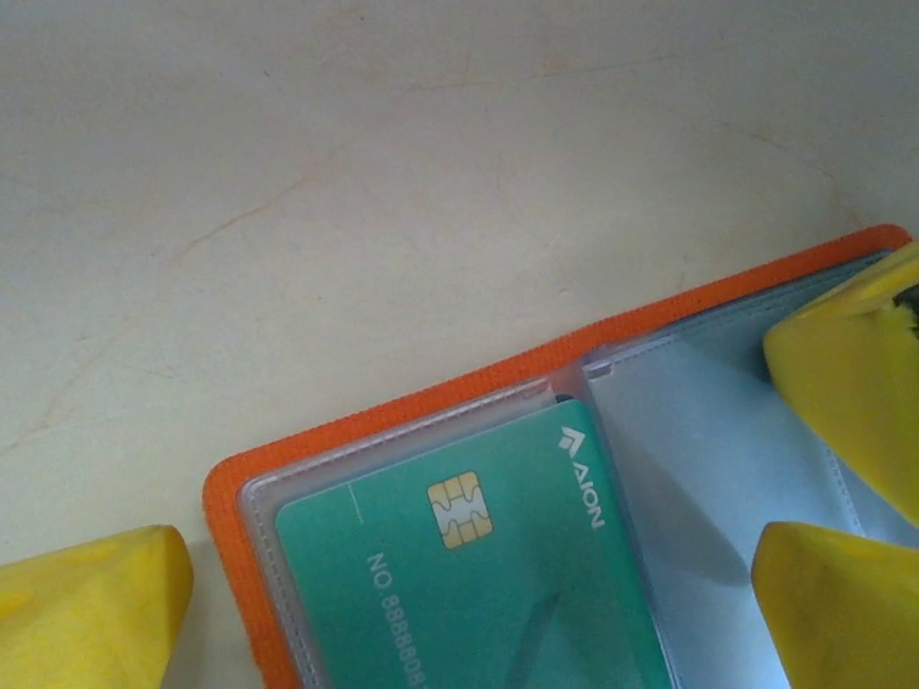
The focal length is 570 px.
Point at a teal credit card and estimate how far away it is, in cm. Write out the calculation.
Location: (470, 566)
Edges: (314, 634), (626, 541)
Size in the image = sqrt((626 - 314)**2 + (634 - 541)**2) = 326 px
Real size ~ 5.5 cm
Depth = focal length * real size / size in the image = 570 * 5.5 / 326 = 9.6 cm
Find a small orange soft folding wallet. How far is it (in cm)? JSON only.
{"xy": [540, 520], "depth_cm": 9.6}
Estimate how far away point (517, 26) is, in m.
0.11
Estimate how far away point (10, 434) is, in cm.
9.8
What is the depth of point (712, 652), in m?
0.10
